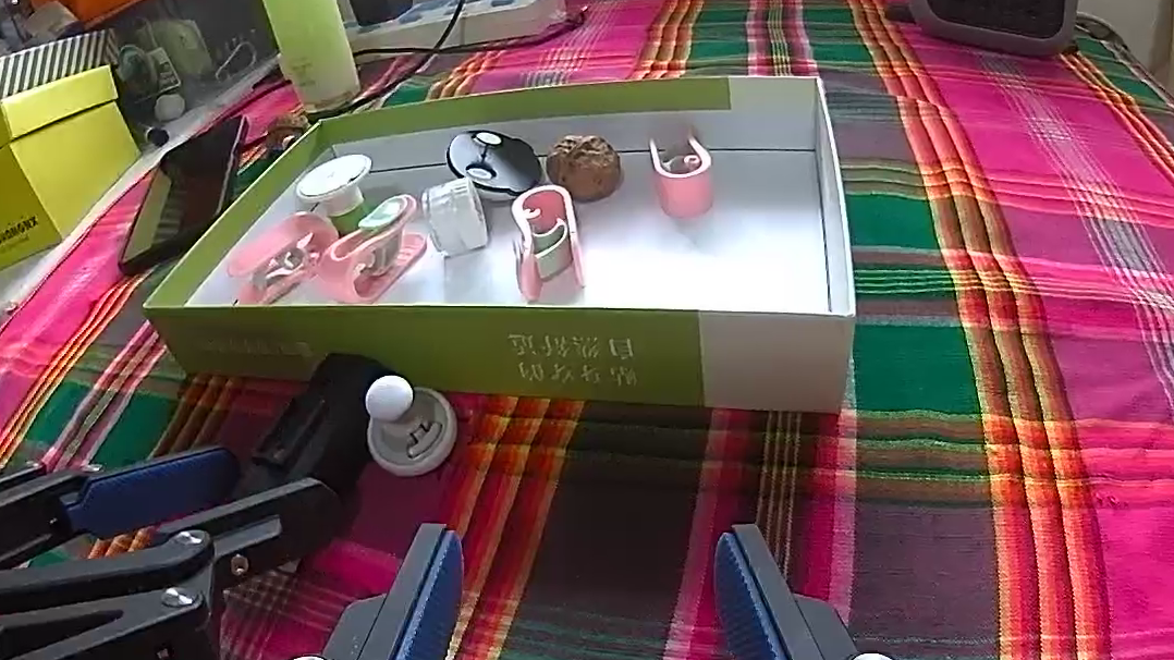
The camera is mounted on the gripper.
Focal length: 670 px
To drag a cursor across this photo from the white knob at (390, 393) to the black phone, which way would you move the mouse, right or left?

left

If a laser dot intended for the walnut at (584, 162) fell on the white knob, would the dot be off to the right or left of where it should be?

left

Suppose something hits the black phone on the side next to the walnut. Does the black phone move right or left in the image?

left

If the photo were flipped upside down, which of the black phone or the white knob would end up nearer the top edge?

the white knob

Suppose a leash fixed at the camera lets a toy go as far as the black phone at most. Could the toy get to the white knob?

yes

